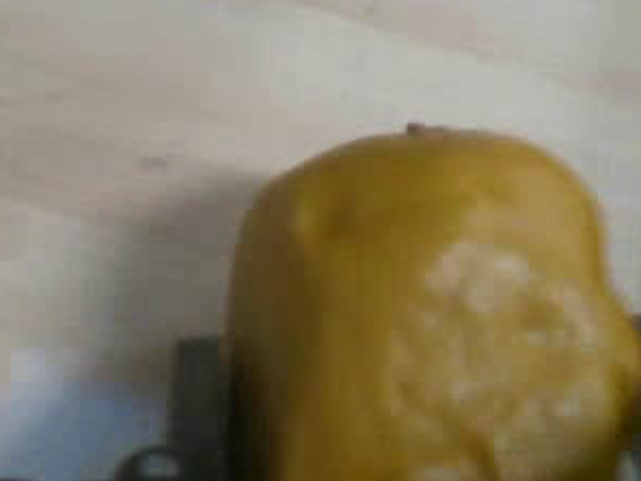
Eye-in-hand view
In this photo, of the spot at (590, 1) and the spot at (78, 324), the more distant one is the spot at (590, 1).
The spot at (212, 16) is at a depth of 217 mm.
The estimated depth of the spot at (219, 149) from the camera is 216 mm.
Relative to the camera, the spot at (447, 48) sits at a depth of 232 mm.
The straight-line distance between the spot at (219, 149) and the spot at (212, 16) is 23 mm.
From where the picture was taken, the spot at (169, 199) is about 212 mm away.
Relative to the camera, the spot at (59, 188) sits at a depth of 206 mm.
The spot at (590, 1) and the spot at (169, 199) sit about 87 mm from each other.
